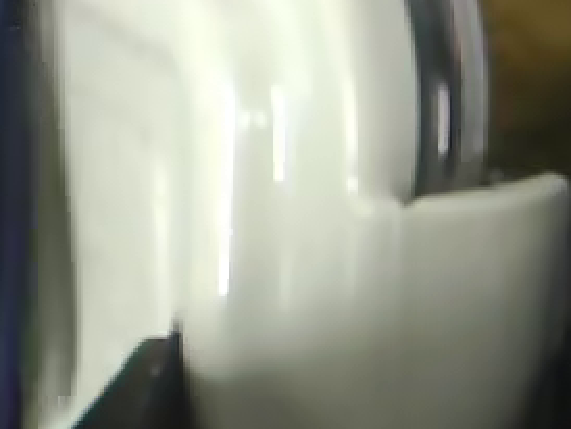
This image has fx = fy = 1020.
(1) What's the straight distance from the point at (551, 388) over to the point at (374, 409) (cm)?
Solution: Close to 2 centimetres.
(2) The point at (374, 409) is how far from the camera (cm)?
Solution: It's about 9 centimetres away.
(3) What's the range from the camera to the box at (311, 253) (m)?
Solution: Approximately 0.09 metres.
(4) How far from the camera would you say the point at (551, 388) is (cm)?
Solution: Around 10 centimetres.
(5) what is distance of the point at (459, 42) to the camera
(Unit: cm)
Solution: Approximately 8 centimetres.
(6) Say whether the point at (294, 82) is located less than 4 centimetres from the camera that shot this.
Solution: Nope
